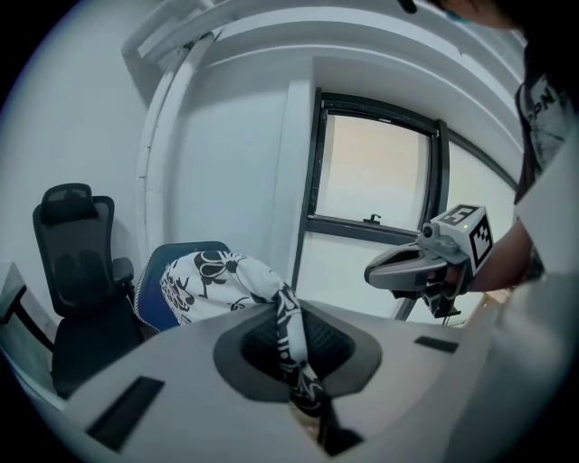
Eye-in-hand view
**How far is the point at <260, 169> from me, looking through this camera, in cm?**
Roughly 57.2 centimeters.

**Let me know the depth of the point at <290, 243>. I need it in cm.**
Roughly 58.2 centimeters.

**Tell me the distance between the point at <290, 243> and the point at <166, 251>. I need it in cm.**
Roughly 48.8 centimeters.

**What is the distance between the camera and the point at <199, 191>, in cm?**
Roughly 66.3 centimeters.

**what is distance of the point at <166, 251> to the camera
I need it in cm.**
Roughly 39.5 centimeters.

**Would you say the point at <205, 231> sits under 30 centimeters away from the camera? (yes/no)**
No.

